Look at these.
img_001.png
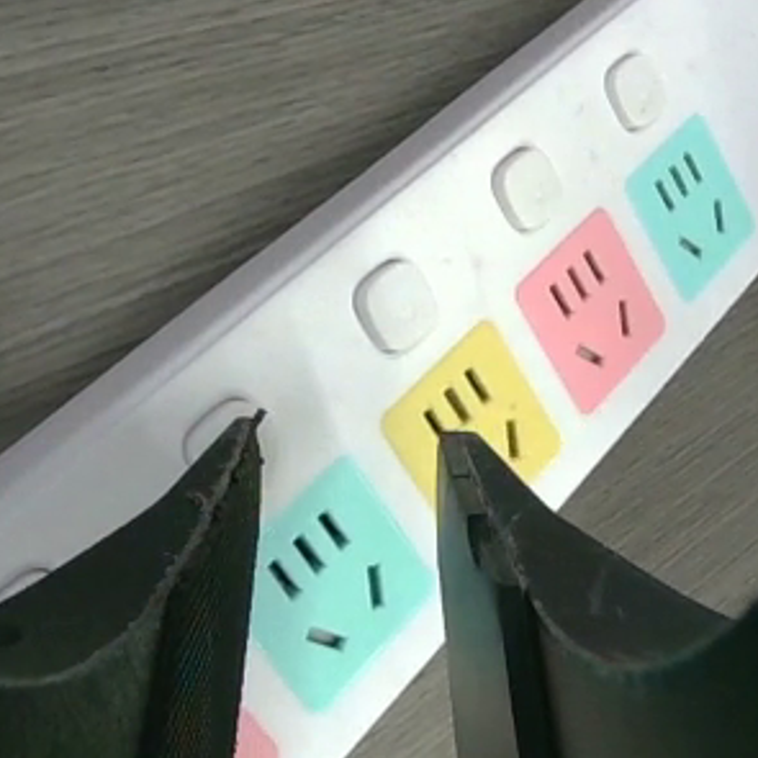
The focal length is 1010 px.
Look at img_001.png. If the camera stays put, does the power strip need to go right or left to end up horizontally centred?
Left

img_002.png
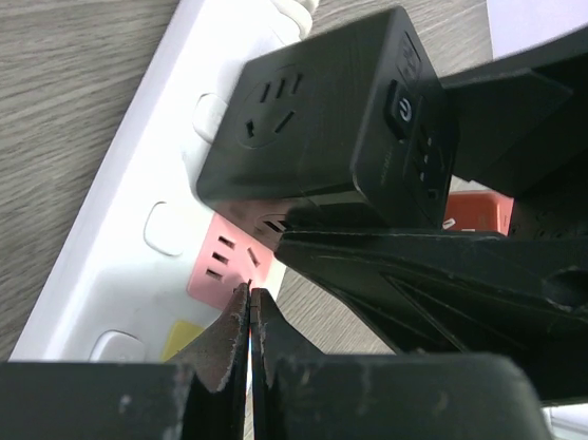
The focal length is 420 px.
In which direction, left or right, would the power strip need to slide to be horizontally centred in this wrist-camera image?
Right

